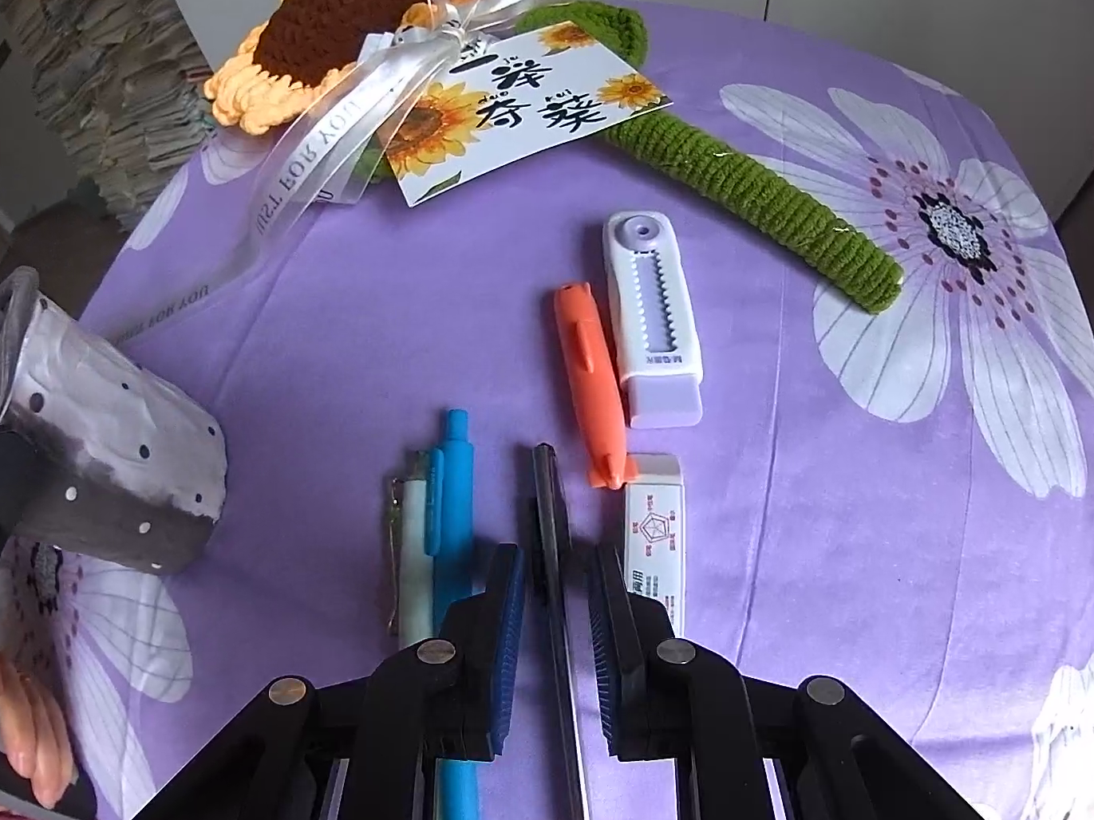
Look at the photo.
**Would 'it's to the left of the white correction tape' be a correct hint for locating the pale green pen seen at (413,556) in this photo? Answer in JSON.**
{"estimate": "yes"}

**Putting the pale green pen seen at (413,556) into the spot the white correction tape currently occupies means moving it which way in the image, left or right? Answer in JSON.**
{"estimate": "right"}

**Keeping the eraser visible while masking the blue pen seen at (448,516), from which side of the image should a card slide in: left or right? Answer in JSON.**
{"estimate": "left"}

